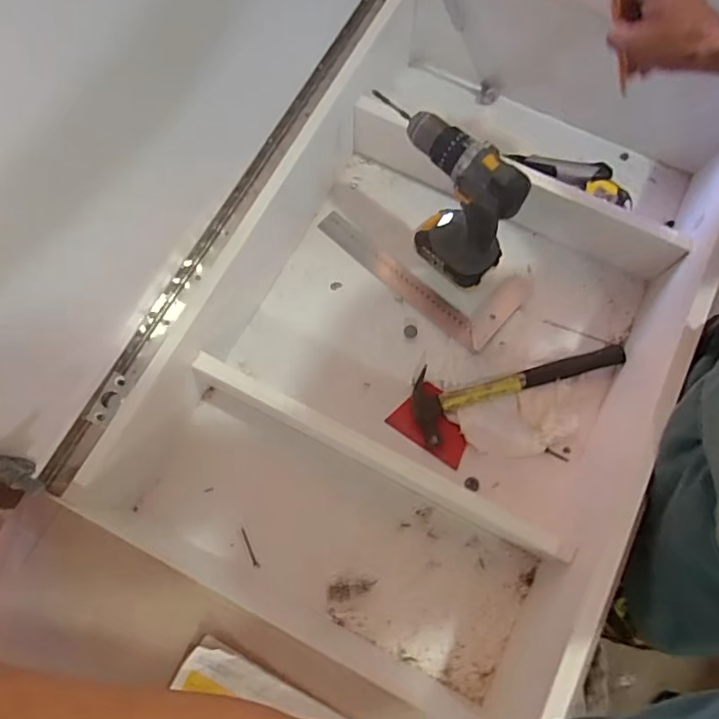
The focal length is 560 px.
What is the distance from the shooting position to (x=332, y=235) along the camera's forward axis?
2.689ft

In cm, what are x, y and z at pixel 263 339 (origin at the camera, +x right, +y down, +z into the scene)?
(-13.2, -2.7, 76.8)

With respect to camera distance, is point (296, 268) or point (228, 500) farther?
point (296, 268)

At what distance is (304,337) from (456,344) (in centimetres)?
21.2

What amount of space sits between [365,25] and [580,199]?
37.4cm

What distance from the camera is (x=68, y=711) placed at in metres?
0.241

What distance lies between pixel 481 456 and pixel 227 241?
0.422m

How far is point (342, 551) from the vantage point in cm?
70.0

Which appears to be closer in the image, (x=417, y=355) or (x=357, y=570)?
(x=357, y=570)

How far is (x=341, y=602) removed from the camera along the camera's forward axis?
26.73 inches

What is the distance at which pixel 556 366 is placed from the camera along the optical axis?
0.753 metres

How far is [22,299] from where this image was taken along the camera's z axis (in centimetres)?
44.4

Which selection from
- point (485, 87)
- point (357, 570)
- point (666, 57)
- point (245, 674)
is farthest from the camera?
point (485, 87)

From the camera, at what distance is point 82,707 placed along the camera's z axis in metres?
0.243

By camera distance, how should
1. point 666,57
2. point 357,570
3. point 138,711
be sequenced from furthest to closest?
point 357,570, point 666,57, point 138,711

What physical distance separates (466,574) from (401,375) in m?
0.266

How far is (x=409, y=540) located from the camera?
0.701 metres

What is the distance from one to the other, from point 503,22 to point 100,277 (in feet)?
2.056

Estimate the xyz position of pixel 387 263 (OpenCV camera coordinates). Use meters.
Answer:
(0.041, -0.140, 0.809)

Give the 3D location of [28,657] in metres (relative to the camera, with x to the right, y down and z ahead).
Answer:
(-0.299, 0.269, 0.501)

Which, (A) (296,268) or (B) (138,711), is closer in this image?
(B) (138,711)

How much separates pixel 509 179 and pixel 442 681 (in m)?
0.586

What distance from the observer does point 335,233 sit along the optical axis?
820 millimetres
